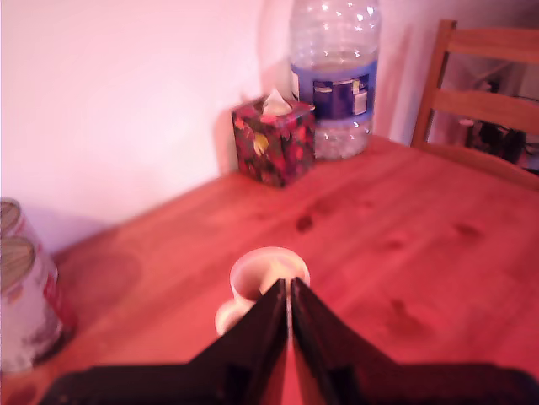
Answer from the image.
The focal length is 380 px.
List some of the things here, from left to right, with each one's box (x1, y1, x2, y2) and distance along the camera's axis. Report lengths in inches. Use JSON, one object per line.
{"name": "tin can", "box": [0, 198, 58, 282], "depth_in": 16.1}
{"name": "tin can", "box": [0, 237, 74, 373], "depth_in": 15.6}
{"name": "white mug", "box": [215, 247, 310, 336], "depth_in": 16.8}
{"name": "floral tissue box", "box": [232, 97, 315, 186], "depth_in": 24.8}
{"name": "large clear plastic bottle", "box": [291, 0, 381, 159], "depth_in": 24.7}
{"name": "wooden chair", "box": [411, 20, 539, 191], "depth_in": 27.2}

